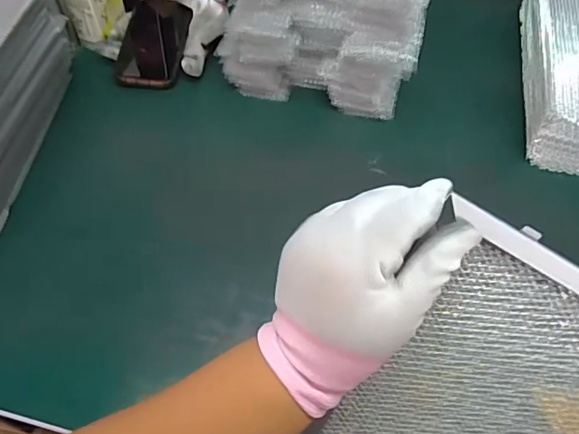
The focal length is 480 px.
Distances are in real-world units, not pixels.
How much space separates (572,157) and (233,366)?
0.486 meters

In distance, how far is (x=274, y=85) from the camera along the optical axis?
2.070ft

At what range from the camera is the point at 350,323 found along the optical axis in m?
0.236

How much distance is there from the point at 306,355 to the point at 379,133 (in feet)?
1.409

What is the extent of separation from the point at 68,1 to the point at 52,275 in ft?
1.240

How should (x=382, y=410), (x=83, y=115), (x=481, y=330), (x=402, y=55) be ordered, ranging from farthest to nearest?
(x=83, y=115) → (x=402, y=55) → (x=382, y=410) → (x=481, y=330)

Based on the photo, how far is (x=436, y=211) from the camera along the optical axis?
258 millimetres

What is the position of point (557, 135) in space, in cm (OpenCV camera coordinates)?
(30.3, -8.9, 56.5)

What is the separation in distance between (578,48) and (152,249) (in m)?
0.574

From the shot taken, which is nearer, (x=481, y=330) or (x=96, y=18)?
(x=481, y=330)

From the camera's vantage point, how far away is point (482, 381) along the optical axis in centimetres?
28.8

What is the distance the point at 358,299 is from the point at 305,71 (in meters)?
0.478

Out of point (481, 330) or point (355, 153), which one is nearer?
point (481, 330)

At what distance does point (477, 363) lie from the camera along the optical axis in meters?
0.285

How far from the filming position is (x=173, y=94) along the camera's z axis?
0.646 m

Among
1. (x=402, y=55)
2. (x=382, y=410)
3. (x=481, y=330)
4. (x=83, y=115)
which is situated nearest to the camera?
(x=481, y=330)

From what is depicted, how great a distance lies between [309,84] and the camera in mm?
655

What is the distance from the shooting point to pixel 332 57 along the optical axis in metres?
0.602

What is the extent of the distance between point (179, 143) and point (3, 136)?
0.622 ft

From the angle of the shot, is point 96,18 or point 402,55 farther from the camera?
point 96,18

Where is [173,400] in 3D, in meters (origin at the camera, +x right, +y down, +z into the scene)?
(-0.070, 0.111, 0.276)

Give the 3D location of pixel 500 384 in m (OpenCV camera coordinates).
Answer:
(0.128, 0.102, 0.284)

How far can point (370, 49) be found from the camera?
55.0 cm
